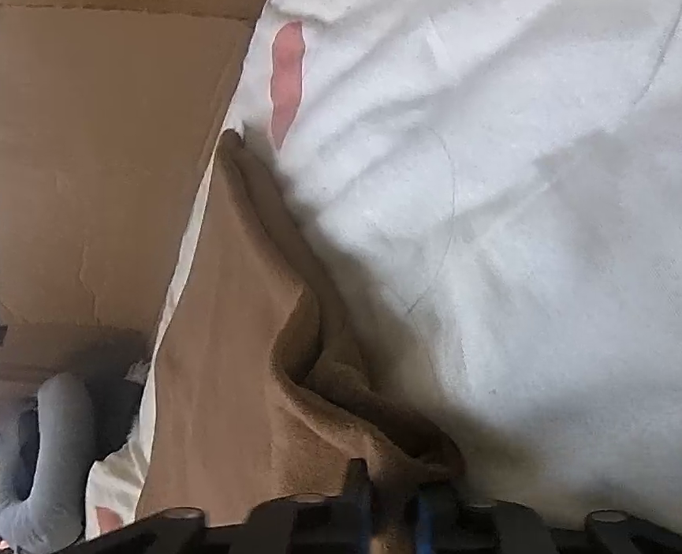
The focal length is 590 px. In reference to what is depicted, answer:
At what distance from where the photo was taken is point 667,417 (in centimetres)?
8.7

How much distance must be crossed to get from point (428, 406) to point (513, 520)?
63 millimetres

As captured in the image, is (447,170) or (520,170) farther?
(447,170)

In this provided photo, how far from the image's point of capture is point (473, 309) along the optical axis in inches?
5.58

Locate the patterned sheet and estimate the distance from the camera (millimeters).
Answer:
(639,177), 99 millimeters

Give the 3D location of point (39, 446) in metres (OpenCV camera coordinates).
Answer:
(-0.457, 0.239, 0.777)

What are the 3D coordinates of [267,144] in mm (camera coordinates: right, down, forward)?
(-41, -73, 322)

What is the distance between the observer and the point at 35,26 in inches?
14.41

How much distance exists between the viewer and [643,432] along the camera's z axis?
0.091 m

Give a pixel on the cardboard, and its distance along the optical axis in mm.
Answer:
[103, 114], 459 mm

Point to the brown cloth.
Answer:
[237,367]

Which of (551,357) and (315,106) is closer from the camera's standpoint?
(551,357)

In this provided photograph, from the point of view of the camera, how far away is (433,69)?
0.573 ft

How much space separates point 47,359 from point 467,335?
2.595 ft

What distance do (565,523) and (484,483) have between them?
0.024m

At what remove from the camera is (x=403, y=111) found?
0.189 metres

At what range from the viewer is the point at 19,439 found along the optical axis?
2.644 ft

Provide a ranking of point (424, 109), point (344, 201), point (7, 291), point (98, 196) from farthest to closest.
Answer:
point (7, 291), point (98, 196), point (344, 201), point (424, 109)

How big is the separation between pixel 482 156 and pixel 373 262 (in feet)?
0.197

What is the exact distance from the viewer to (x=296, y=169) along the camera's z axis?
0.895 ft
